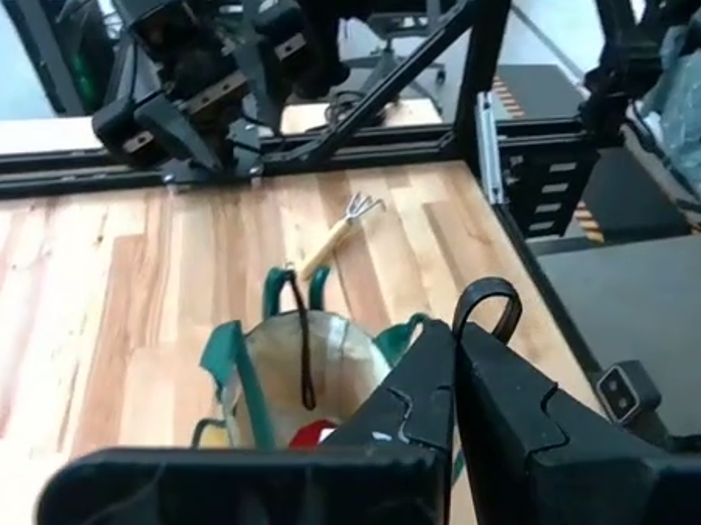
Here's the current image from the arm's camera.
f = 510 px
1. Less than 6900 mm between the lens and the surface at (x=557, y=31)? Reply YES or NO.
YES
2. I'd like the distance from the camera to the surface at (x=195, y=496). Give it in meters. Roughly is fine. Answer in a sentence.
The range from the camera to the surface at (x=195, y=496) is 0.04 m.
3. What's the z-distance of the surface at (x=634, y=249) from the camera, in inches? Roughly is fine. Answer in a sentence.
The surface at (x=634, y=249) sits 79 in from the camera.
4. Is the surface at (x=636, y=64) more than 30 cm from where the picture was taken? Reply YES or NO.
YES
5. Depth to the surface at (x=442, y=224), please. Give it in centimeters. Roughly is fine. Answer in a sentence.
The camera is separated from the surface at (x=442, y=224) by 70 cm.
